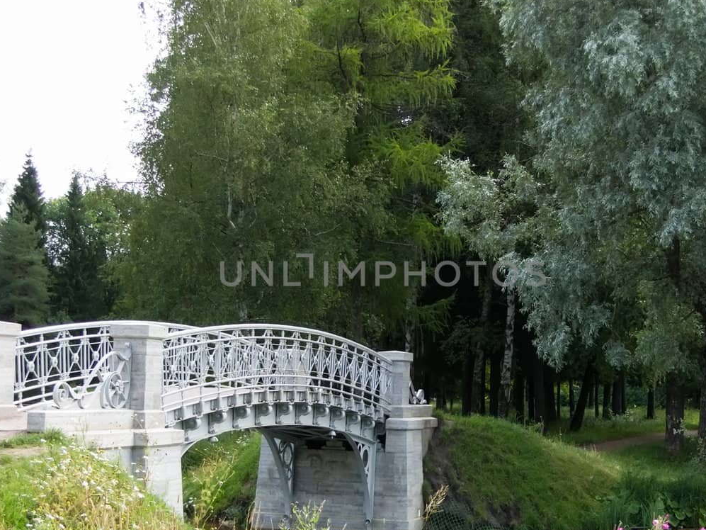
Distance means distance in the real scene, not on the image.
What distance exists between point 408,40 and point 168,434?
42.6 ft

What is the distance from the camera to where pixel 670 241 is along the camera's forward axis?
15.0 metres

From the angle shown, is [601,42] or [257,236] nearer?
[601,42]

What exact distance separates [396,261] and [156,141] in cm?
580

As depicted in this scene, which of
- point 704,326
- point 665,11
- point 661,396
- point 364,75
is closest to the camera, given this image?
point 665,11

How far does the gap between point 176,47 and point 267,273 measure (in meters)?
4.90

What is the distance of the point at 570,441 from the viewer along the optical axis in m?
25.2

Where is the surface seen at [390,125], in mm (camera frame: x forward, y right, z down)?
(22610, 843, -3133)

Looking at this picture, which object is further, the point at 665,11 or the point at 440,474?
the point at 440,474

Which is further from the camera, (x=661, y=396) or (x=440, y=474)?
(x=661, y=396)

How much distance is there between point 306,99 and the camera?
20.5m

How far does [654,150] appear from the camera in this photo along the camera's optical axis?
47.9 feet

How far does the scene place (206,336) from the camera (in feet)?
44.7

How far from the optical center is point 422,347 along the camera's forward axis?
27.8 m

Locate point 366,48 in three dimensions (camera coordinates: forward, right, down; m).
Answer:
(22.01, 0.30, -4.71)

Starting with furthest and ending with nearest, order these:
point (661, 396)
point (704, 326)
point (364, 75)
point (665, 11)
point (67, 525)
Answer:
1. point (661, 396)
2. point (364, 75)
3. point (704, 326)
4. point (665, 11)
5. point (67, 525)

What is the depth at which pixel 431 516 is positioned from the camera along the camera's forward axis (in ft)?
58.9

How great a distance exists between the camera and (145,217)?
20.0 metres

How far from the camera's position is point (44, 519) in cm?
659

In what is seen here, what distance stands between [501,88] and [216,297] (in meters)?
8.51

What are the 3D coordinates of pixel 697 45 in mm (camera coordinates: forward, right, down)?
(14418, 4966, -3156)

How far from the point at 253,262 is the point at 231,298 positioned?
0.82m

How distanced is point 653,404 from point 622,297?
22532mm
